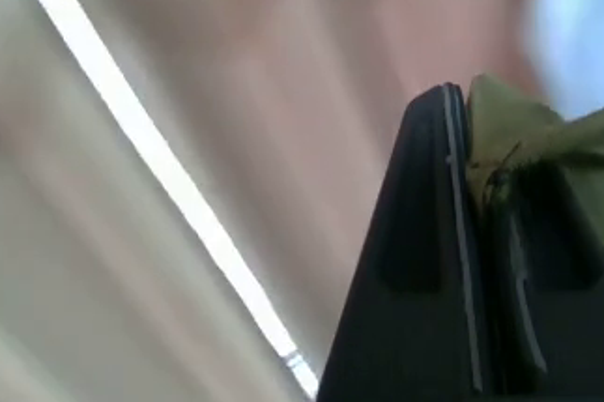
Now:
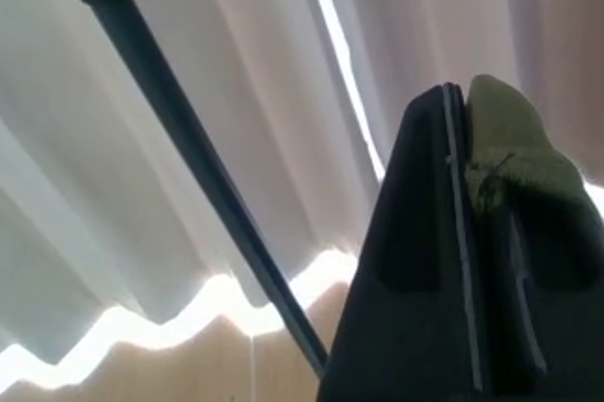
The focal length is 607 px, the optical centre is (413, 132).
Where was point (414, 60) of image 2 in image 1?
[323, 309]
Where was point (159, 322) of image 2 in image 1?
out of view
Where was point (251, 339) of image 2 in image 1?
out of view
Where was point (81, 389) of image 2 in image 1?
out of view
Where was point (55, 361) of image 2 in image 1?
out of view
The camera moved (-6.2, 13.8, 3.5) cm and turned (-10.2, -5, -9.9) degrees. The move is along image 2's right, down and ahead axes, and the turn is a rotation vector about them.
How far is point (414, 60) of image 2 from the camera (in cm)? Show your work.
Match in image 1: (323, 309)
Lens distortion: small
Corrected for the turn = (323, 309) rotated by (10.2, 5, 9.9) degrees = (360, 183)
Parallax in y = 183 - 60 = 123 px
Pixels from centre = 183 - 132 = 51 px
Depth = (focal length · move down - pixels from centre · move ahead) / parallax = (607 · 13.8 - 51 · 3.5) / 123 = (8376.6 - 178.5) / 123 = 8198.1 / 123 = 66.7 cm
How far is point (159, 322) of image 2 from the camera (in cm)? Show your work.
Match in image 1: out of view, so can't triangulate
Depth ≈ 89.8 cm
